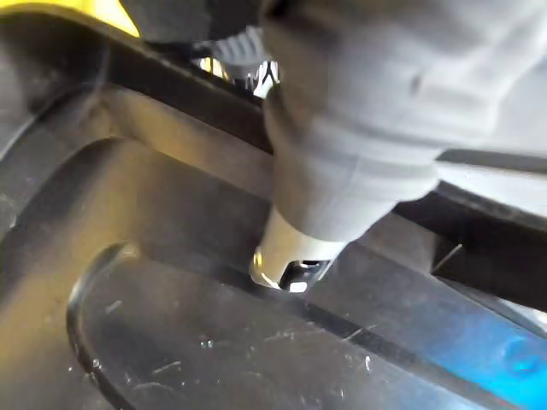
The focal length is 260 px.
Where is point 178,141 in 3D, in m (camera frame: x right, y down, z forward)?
(-0.051, -0.035, 0.130)

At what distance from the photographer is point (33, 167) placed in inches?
4.92

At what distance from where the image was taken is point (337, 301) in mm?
145

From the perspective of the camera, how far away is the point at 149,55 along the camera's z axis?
0.097 metres

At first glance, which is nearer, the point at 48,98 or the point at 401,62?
the point at 401,62

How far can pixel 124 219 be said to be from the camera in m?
0.129

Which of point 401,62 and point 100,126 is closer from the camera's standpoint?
point 401,62

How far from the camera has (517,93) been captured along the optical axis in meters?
0.080

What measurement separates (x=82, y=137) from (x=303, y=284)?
125mm

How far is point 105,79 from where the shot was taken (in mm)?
114

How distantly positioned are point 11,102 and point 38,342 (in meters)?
0.126

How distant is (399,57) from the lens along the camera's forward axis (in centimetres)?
4.2

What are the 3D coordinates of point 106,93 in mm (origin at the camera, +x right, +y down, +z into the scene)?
(-78, -53, 117)

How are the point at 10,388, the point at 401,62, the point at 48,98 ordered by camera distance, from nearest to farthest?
the point at 401,62 < the point at 10,388 < the point at 48,98

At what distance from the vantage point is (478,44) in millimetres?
44

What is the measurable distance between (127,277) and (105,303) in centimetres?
1.6

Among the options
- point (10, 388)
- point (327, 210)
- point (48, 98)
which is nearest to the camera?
point (327, 210)

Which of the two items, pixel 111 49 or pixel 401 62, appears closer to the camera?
pixel 401 62

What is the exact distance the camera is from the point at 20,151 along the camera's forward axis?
134 millimetres

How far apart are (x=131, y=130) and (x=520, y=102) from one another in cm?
15.3

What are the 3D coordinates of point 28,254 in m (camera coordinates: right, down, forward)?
(-0.153, 0.026, 0.157)

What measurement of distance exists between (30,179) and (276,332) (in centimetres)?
15.1

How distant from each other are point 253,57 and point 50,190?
122 millimetres
